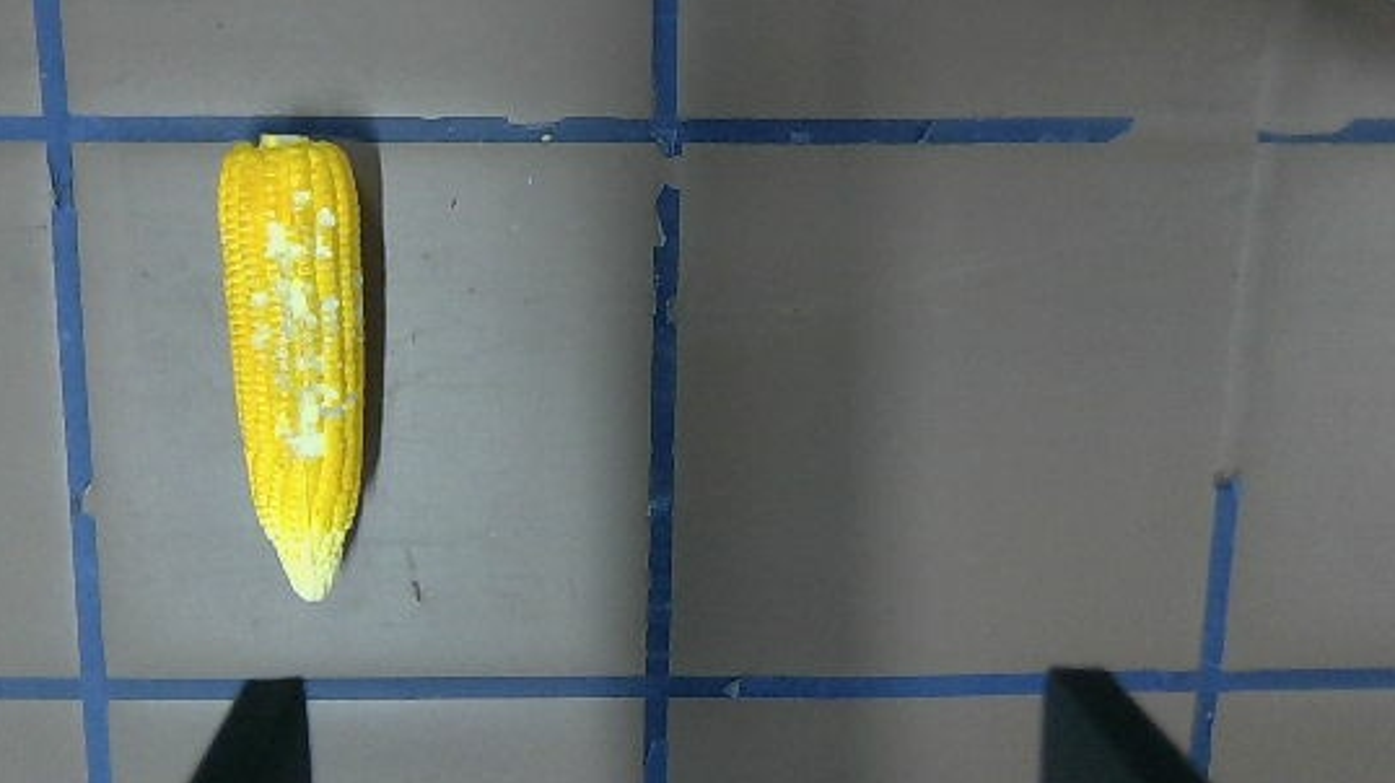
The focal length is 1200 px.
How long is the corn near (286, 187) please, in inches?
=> 7.3
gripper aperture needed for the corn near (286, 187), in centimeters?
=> 4.7
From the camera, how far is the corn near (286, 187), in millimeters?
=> 429
